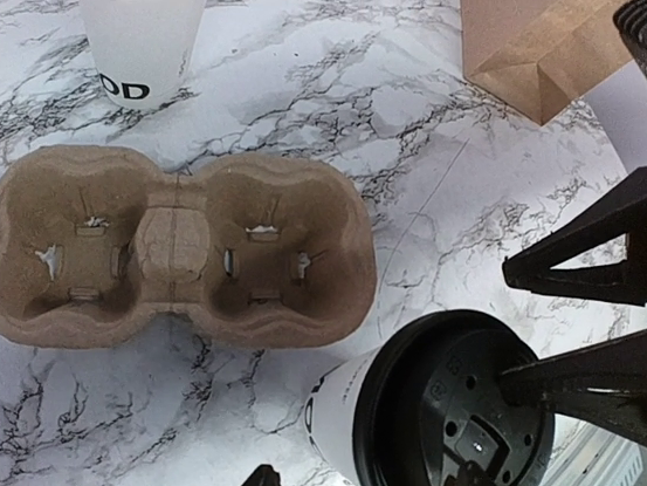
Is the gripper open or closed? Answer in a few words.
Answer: It is open.
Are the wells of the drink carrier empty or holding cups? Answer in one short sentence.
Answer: Both wells of the carrier are empty.
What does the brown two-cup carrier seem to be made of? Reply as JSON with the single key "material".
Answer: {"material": "molded paper pulp"}
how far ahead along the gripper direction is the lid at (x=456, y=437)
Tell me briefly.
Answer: The lid at (x=456, y=437) is 2.3 centimeters ahead.
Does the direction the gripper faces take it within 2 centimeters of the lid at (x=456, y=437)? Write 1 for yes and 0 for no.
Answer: 0
